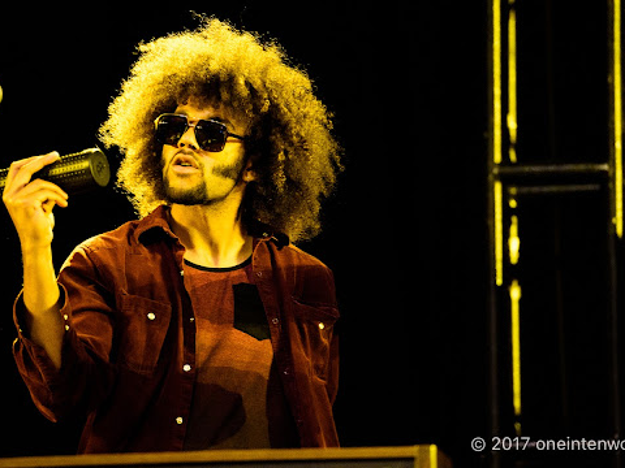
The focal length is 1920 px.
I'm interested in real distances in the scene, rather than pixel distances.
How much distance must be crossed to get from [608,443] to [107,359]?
183 centimetres

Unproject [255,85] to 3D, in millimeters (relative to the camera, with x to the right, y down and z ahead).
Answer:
(-214, -563, 7248)

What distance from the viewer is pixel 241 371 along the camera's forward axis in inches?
223

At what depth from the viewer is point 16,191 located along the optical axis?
15.0ft

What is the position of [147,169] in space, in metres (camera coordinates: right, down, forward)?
(-0.64, -0.25, 7.42)

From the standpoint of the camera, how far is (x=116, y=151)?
7.58 meters

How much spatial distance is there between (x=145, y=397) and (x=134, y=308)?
35 centimetres

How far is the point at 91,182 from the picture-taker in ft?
14.4

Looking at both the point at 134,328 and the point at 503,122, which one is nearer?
the point at 503,122

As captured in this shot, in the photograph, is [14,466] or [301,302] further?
[301,302]

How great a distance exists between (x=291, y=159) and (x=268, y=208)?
0.29m

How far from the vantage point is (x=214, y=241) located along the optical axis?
646cm

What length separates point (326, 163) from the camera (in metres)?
7.49

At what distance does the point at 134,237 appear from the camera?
6245 millimetres

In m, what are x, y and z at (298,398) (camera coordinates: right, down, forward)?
(-0.04, 0.49, 5.68)

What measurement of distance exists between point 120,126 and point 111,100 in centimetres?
11

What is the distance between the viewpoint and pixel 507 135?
183 inches

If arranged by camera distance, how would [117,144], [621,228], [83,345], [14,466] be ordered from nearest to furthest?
[14,466]
[621,228]
[83,345]
[117,144]

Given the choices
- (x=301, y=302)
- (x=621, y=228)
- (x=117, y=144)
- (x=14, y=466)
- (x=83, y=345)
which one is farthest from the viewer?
(x=117, y=144)

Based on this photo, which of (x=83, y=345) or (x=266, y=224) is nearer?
(x=83, y=345)

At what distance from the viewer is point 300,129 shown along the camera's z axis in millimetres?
7492

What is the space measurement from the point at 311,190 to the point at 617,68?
9.80ft

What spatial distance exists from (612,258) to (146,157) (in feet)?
10.9
